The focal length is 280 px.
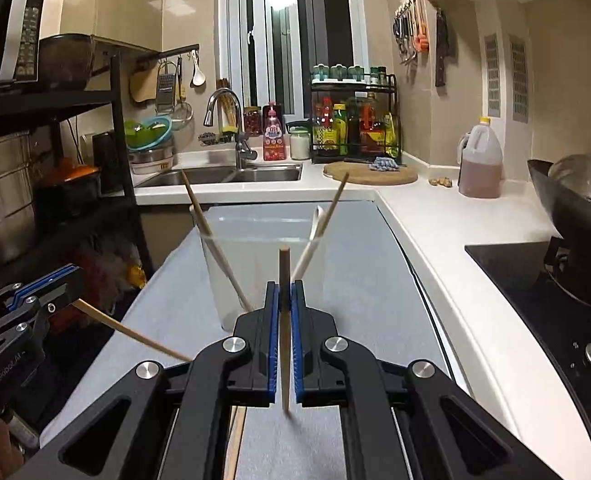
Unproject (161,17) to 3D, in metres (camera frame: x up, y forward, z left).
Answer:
(1.177, 1.008, 0.704)

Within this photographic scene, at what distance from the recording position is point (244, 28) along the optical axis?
1160 millimetres

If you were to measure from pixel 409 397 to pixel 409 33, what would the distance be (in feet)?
3.851

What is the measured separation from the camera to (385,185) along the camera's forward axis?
0.837m

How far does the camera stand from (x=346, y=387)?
6.8 centimetres

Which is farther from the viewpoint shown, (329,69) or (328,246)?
(329,69)

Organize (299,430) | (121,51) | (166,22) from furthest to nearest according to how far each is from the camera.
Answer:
(166,22), (121,51), (299,430)

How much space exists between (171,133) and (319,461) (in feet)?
4.868

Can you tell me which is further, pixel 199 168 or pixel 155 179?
pixel 199 168

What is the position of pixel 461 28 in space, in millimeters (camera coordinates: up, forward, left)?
(706, 625, -584)

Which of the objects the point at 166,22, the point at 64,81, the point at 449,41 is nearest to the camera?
the point at 64,81

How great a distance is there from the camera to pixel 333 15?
42.41 inches

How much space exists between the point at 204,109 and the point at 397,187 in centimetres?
100.8

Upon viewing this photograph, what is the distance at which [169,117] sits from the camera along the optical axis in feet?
4.113

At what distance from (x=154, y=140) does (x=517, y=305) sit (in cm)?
137.6

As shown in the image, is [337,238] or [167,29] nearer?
[337,238]

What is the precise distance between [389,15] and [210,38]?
90.7 centimetres

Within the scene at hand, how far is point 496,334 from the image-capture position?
256 mm

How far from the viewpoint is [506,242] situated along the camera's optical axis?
456 millimetres

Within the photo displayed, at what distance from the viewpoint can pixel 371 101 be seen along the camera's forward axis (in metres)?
1.121

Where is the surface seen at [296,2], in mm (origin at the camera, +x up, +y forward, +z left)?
(1220, 1061, -23)

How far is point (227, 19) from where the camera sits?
1.119 metres

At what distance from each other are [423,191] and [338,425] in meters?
0.716
